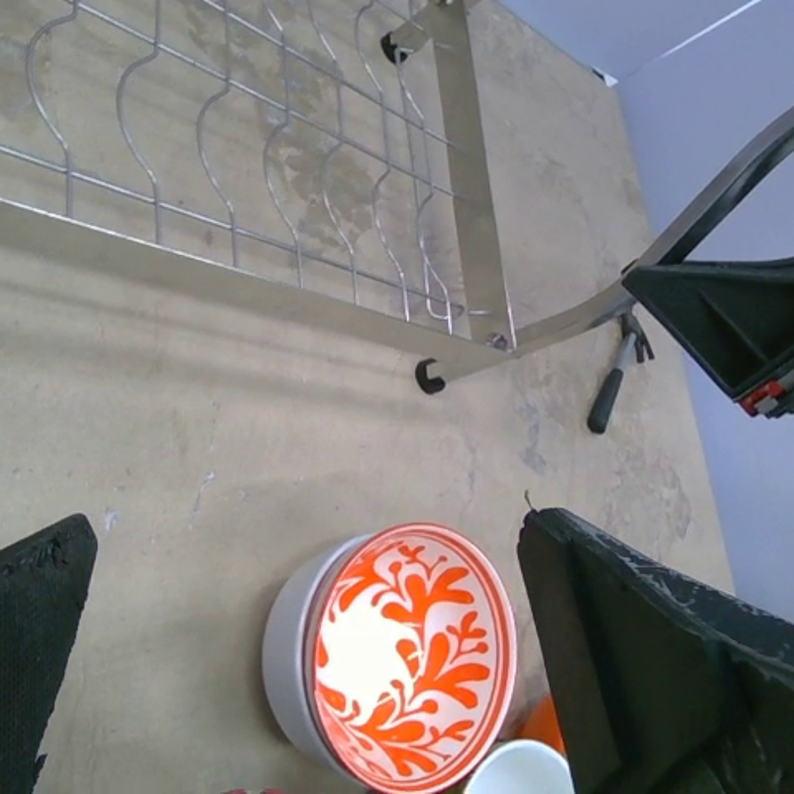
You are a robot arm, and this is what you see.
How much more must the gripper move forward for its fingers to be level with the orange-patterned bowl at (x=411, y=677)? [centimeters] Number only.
6
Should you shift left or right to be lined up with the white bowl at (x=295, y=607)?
left
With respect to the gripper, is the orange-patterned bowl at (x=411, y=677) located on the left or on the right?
right
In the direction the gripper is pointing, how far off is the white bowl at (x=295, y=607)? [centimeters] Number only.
6
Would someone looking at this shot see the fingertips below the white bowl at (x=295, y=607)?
no
